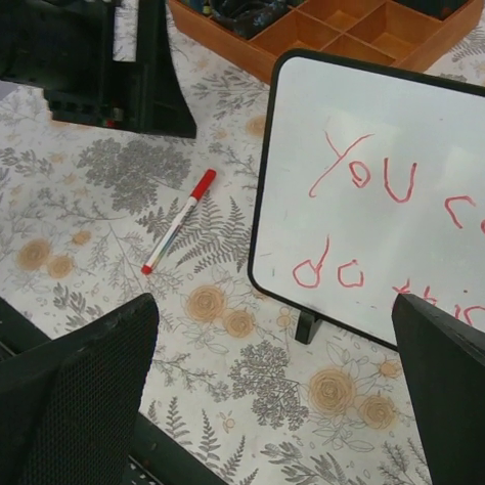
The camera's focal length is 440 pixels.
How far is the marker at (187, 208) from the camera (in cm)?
50.0
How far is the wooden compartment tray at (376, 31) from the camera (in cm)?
59.7
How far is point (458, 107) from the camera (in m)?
0.277
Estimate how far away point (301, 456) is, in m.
0.359
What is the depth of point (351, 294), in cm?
36.7
